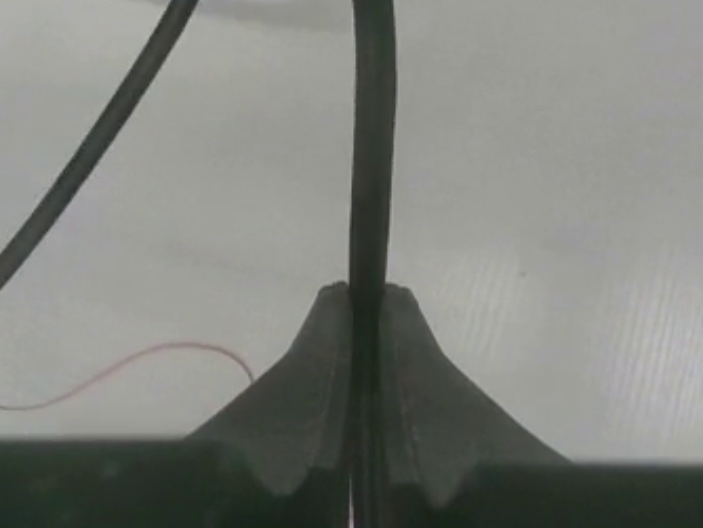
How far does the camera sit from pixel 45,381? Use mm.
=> 511mm.
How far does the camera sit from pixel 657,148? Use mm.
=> 419mm.
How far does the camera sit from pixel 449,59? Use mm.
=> 448mm.
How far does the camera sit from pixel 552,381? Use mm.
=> 431mm.
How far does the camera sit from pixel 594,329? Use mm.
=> 426mm.
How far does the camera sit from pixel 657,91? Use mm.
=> 419mm.
